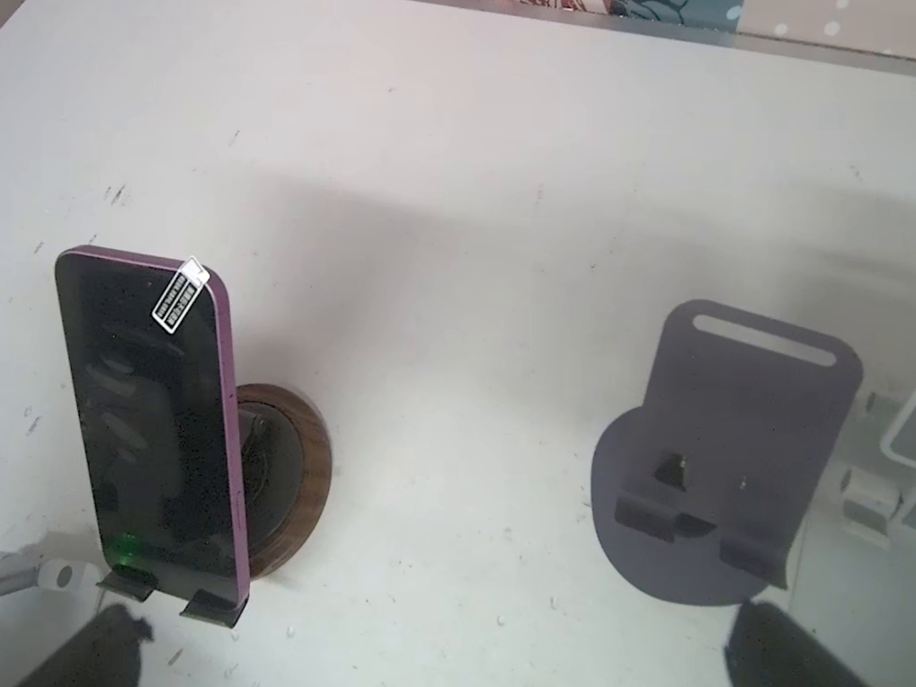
Direction check: does moving the empty purple stand at (728, 448) to the wooden-base stand at (289, 477) mean going left or right in the image?
Answer:
left
If the gripper travels 0.073m the way it's pointing, do its fingertips pass the point level with the wooden-base stand at (289, 477)?
Answer:
no
Suppose the gripper extends 0.04m forward. Do the fingertips end up short of the point level with the empty purple stand at (728, 448)?
Answer:
yes
